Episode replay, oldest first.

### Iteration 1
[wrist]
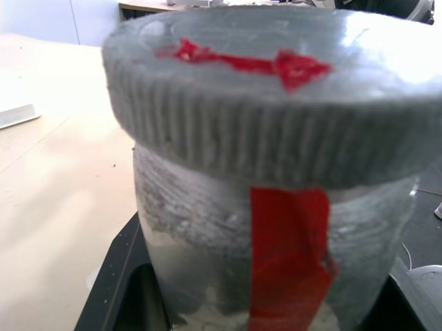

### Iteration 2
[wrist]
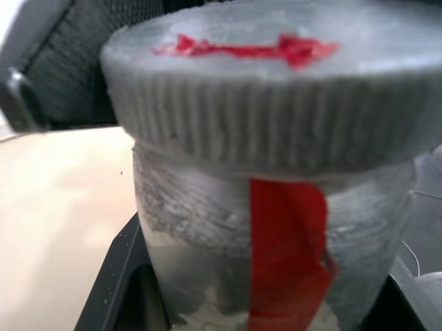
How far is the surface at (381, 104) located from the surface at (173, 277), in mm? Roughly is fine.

53 millimeters

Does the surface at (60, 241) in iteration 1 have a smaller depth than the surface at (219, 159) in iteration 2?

no

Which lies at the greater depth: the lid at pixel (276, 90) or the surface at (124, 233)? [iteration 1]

the surface at (124, 233)

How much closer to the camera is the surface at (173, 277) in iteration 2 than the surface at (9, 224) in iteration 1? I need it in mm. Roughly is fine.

123 millimeters

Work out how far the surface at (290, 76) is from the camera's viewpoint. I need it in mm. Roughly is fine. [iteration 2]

46 millimeters

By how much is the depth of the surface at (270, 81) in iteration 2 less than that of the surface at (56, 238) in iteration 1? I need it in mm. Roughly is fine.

130 millimeters

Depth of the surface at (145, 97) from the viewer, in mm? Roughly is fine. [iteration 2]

52 millimeters

